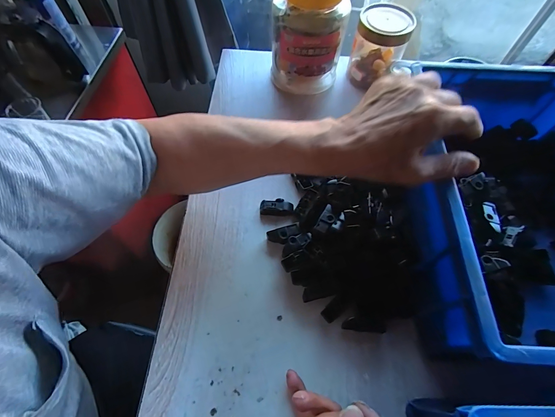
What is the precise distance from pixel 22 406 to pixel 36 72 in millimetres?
602

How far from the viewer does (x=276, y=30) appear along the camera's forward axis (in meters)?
0.447

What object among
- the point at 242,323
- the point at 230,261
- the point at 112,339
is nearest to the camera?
the point at 242,323

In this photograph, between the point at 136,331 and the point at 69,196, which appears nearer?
the point at 69,196

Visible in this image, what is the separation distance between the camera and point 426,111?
0.797 ft

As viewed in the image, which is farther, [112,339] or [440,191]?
[112,339]

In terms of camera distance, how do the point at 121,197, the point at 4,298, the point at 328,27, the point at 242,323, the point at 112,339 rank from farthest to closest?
1. the point at 112,339
2. the point at 328,27
3. the point at 242,323
4. the point at 121,197
5. the point at 4,298

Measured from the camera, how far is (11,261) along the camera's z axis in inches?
8.13

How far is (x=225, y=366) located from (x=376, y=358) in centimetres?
16.7

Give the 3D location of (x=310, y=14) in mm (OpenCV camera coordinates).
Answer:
(46, -270, 406)

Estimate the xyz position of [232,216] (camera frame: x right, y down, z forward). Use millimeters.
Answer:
(-62, 11, 405)

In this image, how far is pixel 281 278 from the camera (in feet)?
1.200

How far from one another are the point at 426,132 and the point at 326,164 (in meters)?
0.090

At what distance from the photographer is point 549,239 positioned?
0.381 m

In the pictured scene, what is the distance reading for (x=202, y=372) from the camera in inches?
12.46

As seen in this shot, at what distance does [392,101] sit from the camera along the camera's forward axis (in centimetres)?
26.3

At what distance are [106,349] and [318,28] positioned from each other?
62.3 cm

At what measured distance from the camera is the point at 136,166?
283 mm

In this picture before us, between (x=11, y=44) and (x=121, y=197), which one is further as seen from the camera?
(x=11, y=44)

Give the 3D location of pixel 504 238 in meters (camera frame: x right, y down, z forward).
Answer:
(0.268, 0.036, 0.344)

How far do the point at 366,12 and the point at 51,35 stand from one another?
0.536 meters

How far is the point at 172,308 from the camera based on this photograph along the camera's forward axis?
13.67 inches

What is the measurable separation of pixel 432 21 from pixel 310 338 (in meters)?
2.379
